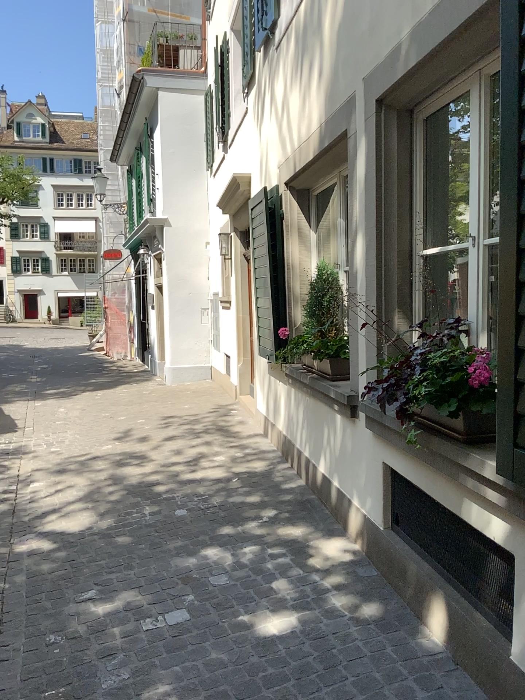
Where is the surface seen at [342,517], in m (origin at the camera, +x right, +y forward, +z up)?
(0.49, 3.68, -1.06)

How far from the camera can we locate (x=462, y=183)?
2.66 m

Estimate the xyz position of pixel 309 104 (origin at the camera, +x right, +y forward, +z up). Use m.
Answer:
(0.31, 3.93, 1.64)

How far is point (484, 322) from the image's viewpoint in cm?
236

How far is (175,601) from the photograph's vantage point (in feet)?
9.48

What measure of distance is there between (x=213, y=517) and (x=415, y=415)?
2023 millimetres

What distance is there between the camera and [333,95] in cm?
342

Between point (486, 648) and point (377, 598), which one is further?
point (377, 598)

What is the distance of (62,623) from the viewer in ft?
9.12

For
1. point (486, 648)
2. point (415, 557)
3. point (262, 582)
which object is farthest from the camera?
point (262, 582)

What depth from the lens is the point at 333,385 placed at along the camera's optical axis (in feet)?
12.0

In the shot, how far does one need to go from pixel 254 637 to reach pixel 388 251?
1929 millimetres

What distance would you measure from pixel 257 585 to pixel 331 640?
60 cm

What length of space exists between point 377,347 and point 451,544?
995 millimetres

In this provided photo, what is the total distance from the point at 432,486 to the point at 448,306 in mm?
951

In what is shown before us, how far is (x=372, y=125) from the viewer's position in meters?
2.96

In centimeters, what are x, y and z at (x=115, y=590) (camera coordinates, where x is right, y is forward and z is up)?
(-78, 305, -127)

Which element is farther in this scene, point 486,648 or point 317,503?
point 317,503

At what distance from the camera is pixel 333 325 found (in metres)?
4.02

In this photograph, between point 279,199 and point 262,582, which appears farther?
point 279,199

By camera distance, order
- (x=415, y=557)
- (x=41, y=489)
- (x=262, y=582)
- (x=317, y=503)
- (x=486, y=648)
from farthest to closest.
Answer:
(x=41, y=489) > (x=317, y=503) > (x=262, y=582) > (x=415, y=557) > (x=486, y=648)

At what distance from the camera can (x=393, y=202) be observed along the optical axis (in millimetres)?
2945

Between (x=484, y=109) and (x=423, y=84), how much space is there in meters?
0.45
